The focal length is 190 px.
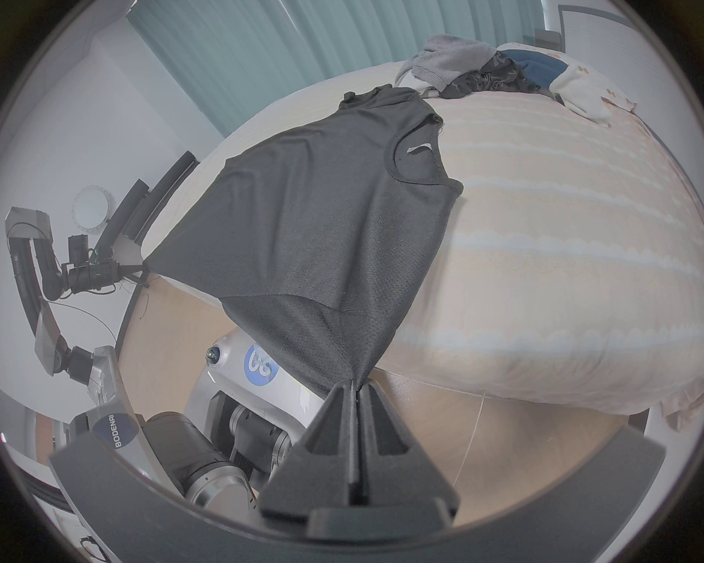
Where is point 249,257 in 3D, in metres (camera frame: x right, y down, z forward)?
(-0.129, -0.030, 0.223)

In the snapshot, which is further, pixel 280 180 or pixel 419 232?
pixel 280 180

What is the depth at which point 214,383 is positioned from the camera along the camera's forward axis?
13.90 inches

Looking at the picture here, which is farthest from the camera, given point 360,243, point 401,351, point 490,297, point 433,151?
point 433,151

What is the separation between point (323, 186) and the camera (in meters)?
0.228

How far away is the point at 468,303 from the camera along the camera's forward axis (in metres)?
0.120

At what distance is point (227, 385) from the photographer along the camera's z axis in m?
0.336

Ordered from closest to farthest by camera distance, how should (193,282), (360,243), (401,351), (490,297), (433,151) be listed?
(490,297)
(401,351)
(360,243)
(433,151)
(193,282)

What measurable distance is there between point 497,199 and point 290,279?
0.209m

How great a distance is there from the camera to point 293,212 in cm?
22.6

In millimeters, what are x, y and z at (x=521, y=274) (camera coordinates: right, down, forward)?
(122, -5, 111)

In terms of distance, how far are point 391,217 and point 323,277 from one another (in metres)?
0.079

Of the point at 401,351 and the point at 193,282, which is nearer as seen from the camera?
the point at 401,351

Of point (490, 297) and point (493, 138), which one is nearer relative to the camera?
point (490, 297)

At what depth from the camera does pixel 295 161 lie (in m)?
0.283

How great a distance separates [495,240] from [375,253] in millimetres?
98

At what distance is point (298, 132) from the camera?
355mm

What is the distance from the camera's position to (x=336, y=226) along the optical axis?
0.615 feet

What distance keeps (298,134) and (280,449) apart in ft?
2.186

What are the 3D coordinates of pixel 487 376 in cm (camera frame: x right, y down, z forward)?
(10.4, 7.3, 11.9)

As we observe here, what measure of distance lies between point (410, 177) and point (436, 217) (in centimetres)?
6.7

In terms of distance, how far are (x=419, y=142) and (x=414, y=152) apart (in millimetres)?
26

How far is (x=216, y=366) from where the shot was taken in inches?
14.22
